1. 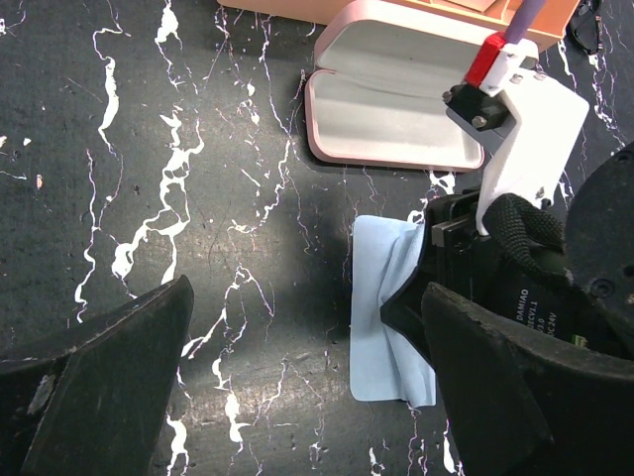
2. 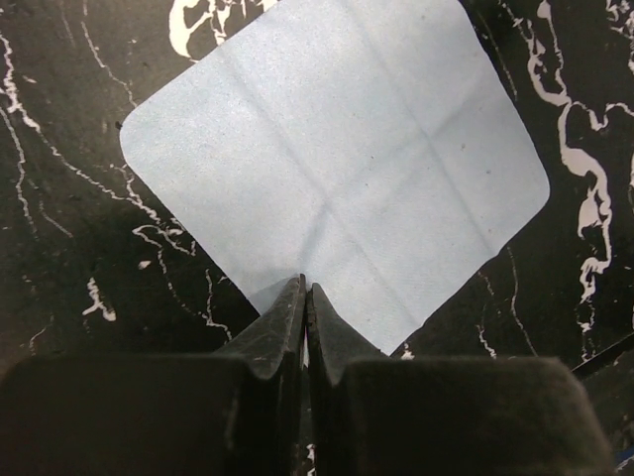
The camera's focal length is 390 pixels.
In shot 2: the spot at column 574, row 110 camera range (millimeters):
179
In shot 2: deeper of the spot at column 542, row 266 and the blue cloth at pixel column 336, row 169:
spot at column 542, row 266
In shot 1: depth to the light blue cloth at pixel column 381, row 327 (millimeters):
288
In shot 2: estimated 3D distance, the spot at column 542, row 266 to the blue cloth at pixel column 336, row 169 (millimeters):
116
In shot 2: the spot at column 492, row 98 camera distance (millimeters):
165
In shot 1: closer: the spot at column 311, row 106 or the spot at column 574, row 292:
spot at column 574, row 292
